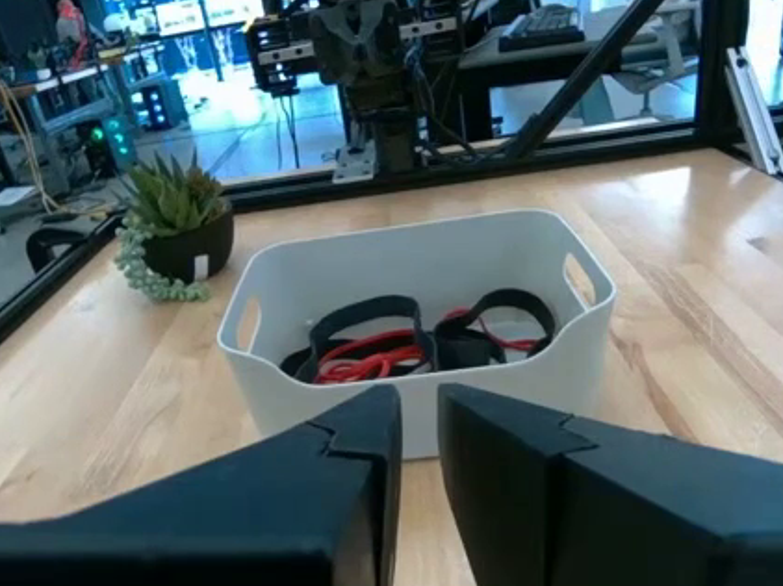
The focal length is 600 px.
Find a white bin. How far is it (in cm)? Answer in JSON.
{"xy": [444, 260], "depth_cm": 39.9}
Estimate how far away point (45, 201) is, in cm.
349.5
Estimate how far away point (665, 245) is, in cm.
48.3
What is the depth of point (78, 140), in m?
4.22
